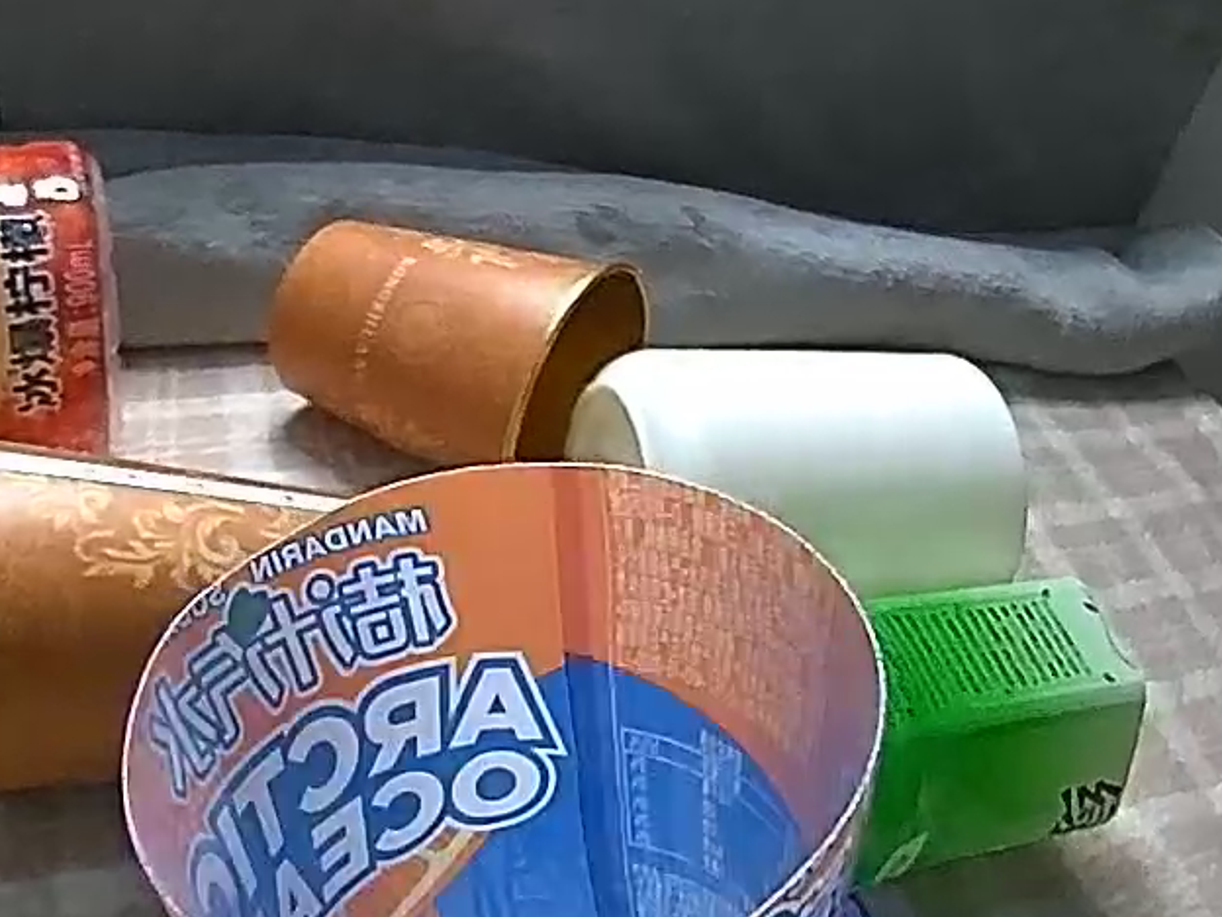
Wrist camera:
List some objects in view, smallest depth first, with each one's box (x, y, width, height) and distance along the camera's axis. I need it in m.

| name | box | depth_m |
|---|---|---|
| green box | [858, 580, 288, 304] | 0.220 |
| white cylindrical container | [566, 349, 460, 251] | 0.260 |
| brown paper cup | [270, 221, 376, 245] | 0.285 |

